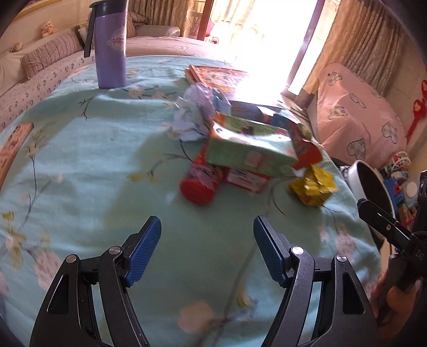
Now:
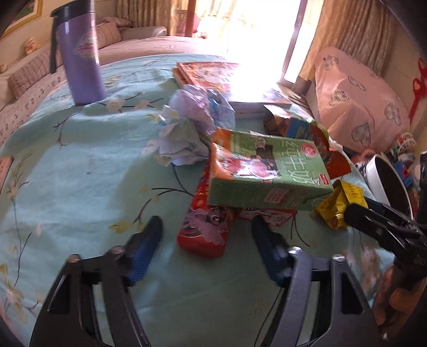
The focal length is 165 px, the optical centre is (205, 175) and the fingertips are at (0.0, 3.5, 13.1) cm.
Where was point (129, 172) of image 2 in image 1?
[146, 141]
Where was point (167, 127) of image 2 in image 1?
[180, 111]
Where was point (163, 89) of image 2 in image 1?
[176, 85]
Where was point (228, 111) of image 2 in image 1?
[226, 105]
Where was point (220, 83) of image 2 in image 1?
[223, 85]
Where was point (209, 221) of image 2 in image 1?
[205, 173]
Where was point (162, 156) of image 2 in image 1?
[173, 132]
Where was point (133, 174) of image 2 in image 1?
[149, 143]
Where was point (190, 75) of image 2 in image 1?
[200, 76]
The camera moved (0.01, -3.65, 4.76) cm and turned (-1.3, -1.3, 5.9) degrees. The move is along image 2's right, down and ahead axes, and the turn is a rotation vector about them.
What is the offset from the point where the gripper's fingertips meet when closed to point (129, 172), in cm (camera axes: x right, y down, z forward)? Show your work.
Match in image 1: (146, 141)
Lens distortion: small
With the camera's turn undone = (146, 141) rotated by (1.3, 1.3, -5.9) degrees = (147, 143)
Parallax in y = 143 - 172 = -29 px
Pixels from centre = 143 - 175 = -32 px
Depth = (focal length * move down - pixels from centre * move ahead) / parallax = (165 * (-3.65) - (-32) * 4.76) / (-29) = (-602.25 - (-152.32)) / (-29) = -449.93 / (-29) = 15.5 cm
Right of the camera: about -7.7 cm
Down from the camera: about -0.3 cm
Offset = (right, down, depth) - fingertips = (-7.7, -0.3, 15.5) - (0.0, 3.5, 13.1) = (-7.7, -3.8, 2.4) cm
If I closed now, would that point be between the fingertips? no
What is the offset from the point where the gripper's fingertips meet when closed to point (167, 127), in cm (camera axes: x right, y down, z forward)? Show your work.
Match in image 1: (180, 111)
Lens distortion: too large to triangulate
Depth: about 14.1 cm
Right of the camera: about -3.4 cm
Down from the camera: about -4.2 cm
Offset = (right, down, depth) - fingertips = (-3.4, -4.2, 14.1) - (0.0, 3.5, 13.1) = (-3.4, -7.7, 1.0) cm
If I closed now, would that point be between the fingertips? no
